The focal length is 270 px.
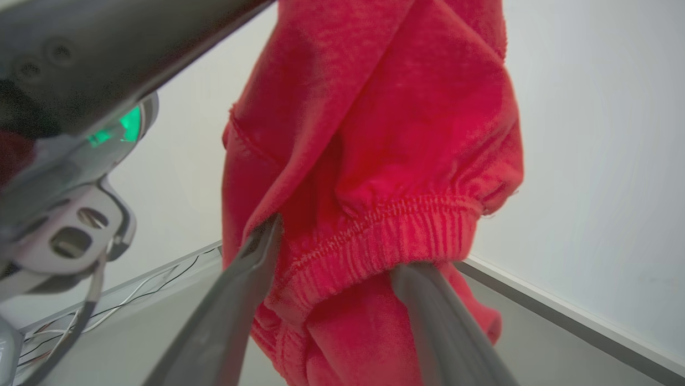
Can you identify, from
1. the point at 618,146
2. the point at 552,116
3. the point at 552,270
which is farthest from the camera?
the point at 552,270

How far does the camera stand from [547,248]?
1.802 feet

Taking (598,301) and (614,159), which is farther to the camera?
(598,301)

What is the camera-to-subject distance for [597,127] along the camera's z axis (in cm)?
42.7

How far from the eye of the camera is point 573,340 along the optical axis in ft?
1.772

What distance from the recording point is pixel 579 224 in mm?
488

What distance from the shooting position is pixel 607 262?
0.466 meters

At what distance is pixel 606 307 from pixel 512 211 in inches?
9.77

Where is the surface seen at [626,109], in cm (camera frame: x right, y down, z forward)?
(41.9, -12.4, 39.2)

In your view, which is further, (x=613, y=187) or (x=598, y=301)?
(x=598, y=301)

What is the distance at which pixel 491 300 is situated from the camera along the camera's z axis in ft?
2.153

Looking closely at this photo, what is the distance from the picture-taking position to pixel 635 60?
36.7 cm

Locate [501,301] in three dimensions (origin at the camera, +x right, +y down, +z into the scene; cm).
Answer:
(40.3, 27.3, 66.2)

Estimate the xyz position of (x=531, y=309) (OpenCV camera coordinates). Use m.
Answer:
(0.447, 0.274, 0.614)

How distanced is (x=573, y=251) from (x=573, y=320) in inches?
6.15

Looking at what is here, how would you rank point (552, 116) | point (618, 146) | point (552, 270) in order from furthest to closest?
point (552, 270), point (552, 116), point (618, 146)

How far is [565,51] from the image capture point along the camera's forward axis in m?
0.432

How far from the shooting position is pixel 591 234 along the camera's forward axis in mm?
475

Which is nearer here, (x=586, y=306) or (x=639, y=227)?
(x=639, y=227)

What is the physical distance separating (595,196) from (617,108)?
14.6cm

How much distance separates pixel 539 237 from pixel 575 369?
275 mm

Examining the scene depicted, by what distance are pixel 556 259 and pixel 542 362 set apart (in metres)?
0.218

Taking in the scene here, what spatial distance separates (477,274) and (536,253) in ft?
0.593
